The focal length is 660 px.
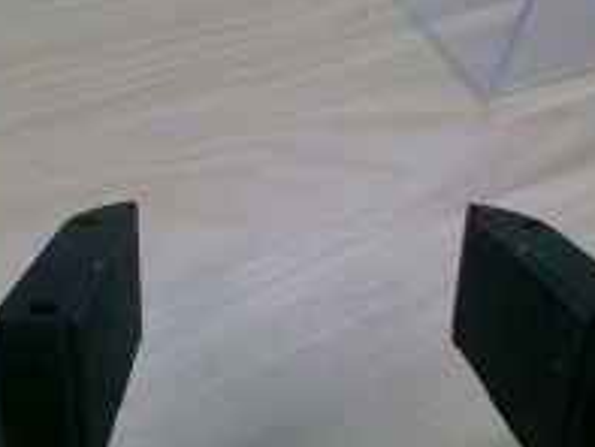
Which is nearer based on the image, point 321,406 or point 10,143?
point 321,406

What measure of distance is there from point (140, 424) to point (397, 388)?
55 millimetres

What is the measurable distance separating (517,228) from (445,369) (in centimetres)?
5.6

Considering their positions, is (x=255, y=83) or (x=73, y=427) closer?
(x=73, y=427)

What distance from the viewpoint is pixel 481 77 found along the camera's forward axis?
204mm

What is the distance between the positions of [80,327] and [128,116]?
0.123m

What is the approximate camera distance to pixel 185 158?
6.97 inches

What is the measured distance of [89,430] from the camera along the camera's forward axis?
76 millimetres

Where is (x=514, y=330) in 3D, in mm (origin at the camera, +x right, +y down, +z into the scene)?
(30, 15, 93)

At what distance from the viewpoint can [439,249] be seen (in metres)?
0.165

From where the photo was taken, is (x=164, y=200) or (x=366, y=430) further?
(x=164, y=200)

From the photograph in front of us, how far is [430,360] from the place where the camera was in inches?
5.78

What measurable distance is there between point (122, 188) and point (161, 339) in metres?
0.045

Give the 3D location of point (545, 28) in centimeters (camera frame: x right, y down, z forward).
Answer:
(6.5, -5.1, 17.9)

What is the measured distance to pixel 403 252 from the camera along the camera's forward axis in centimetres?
16.4

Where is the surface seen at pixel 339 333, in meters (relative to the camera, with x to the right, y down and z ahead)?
(0.009, 0.025, 0.149)

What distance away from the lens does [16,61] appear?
7.70 inches

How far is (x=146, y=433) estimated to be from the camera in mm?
132

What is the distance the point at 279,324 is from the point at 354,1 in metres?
0.124

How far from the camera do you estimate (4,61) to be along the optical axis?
19.5cm

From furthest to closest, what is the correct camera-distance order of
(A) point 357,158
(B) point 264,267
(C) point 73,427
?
1. (A) point 357,158
2. (B) point 264,267
3. (C) point 73,427

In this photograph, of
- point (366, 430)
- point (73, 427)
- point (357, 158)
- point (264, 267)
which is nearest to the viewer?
point (73, 427)

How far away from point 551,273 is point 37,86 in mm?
157
